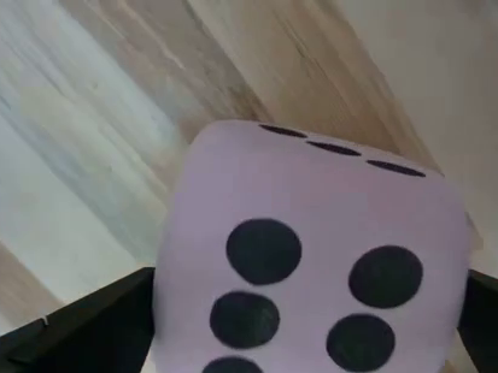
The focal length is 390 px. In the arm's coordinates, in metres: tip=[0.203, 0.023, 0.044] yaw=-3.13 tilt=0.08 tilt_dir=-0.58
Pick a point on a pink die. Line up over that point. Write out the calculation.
Pink die: pixel (314, 277)
Where the gripper would land: (309, 288)
Offset right in the picture ~ 0.001 m
Offset up in the picture ~ 0.013 m
Picture right, in the arm's axes = (cos(yaw), sin(yaw)) = (cos(-3.13), sin(-3.13)) = (-1.000, -0.012)
Picture up, in the arm's axes = (-sin(yaw), cos(yaw)) = (0.012, -1.000)
Move = offset right * picture right + offset up * picture up = 0.001 * (-1.000, -0.012) + 0.013 * (0.012, -1.000) = (-0.001, -0.013) m
New position = tip + move = (0.203, 0.023) + (-0.001, -0.013) = (0.202, 0.010) m
Distance to move = sqrt((-0.001)**2 + (-0.013)**2) = 0.013 m
Lined up before moving (within 0.02 m)? 0.013 < 0.02, so yes
